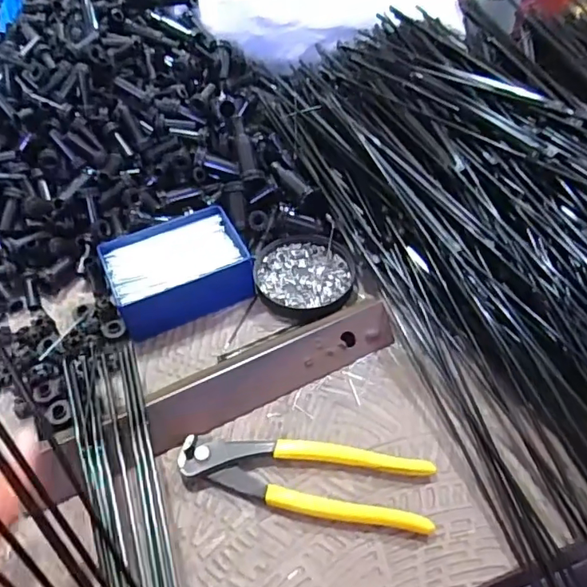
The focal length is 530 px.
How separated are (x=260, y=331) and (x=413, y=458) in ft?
0.517

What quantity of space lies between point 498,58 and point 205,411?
436 mm

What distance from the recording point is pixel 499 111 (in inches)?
17.80

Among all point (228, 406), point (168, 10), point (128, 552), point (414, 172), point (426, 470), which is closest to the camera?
point (128, 552)

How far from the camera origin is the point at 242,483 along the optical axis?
0.351 m

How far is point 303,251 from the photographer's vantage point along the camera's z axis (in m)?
0.484

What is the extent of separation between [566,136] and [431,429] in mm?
262

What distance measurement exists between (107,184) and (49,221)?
0.062 meters

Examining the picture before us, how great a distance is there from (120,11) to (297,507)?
55.5 centimetres

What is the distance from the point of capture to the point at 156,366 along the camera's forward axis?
426 millimetres

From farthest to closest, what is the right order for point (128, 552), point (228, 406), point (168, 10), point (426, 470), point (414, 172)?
point (168, 10), point (414, 172), point (228, 406), point (426, 470), point (128, 552)

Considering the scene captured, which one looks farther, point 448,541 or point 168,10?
point 168,10

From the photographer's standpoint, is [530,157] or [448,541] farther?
[530,157]

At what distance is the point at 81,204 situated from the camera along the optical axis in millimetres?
494

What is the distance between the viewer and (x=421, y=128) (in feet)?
1.538

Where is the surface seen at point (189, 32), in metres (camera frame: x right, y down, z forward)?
(-0.114, -0.290, 0.594)

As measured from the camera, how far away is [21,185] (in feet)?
1.597

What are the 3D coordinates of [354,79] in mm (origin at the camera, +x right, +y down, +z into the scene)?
(62, -214, 528)

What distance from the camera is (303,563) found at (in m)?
0.327

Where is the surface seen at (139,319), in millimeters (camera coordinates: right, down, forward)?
(-121, 20, 428)

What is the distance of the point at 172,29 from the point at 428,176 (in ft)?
1.132

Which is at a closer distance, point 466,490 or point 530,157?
point 466,490

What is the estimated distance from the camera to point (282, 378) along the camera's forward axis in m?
0.399
